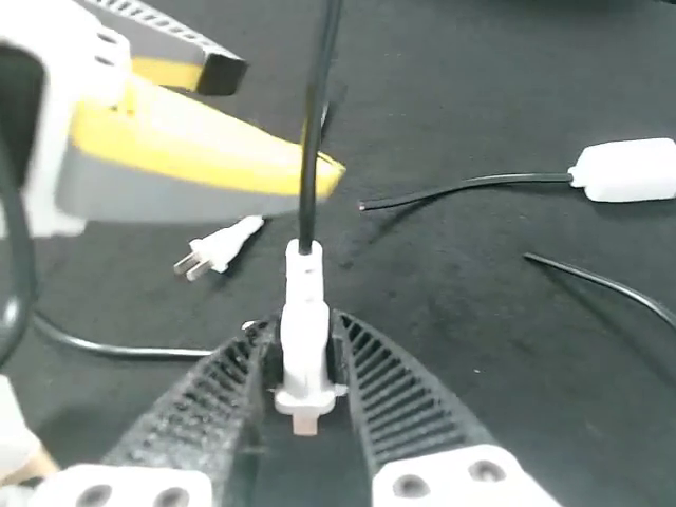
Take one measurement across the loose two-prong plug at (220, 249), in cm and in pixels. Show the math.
Real size ≈ 1.9 cm
Edges: (214, 233), (228, 266)
Size in pixels = √((228 - 214)² + (266 - 233)²) = 36 px
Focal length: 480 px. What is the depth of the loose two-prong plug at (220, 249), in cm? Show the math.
Depth = focal length · real size / size in pixels = 480 · 1.9 / 36 = 25.3 cm
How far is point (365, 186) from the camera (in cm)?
27.8
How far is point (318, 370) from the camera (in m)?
0.120
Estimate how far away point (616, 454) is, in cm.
20.2
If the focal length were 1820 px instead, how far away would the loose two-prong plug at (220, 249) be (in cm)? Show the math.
Depth = focal length · real size / size in pixels = 1820 · 1.9 / 36 = 96.1 cm
